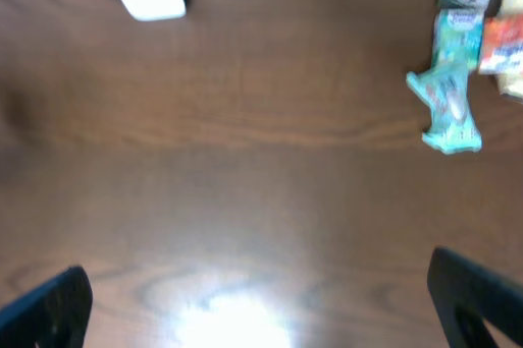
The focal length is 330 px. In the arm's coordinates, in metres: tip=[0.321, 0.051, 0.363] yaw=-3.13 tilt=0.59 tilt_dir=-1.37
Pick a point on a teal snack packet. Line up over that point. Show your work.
Teal snack packet: at (451, 94)
Spot straight below the gripper: (282, 227)
Gap right in the image ≈ 0.214 m
Gap up in the image ≈ 0.169 m
Image right, in the arm's axes = (cos(yaw), sin(yaw)) = (cos(-3.13), sin(-3.13)) = (-1.000, -0.012)
Image up, in the arm's axes = (-sin(yaw), cos(yaw)) = (0.012, -1.000)
Move = gap right · image right + gap up · image up = 0.214 · (-1.000, -0.012) + 0.169 · (0.012, -1.000) = (-0.212, -0.172) m
Target = tip + move = (0.321, 0.051) + (-0.212, -0.172) = (0.109, -0.121) m
Length of the move = √((-0.212)² + (-0.172)²) = 0.273 m
Lined up before the move (within 0.02 m)? 0.273 ≥ 0.02, so no
